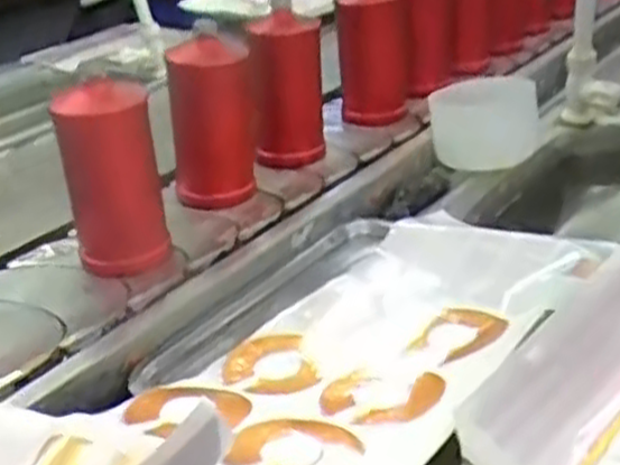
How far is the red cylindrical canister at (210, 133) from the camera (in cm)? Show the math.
Opposite edges: (206, 34), (220, 209)
True span ≈ 18.3 cm
Apparent span = √((220 − 206)² + (209 − 34)²) = 176 px
Focal length ≈ 870 px
Distance = focal length × true span / apparent span = 870 × 18.3 / 176 = 90.5 cm
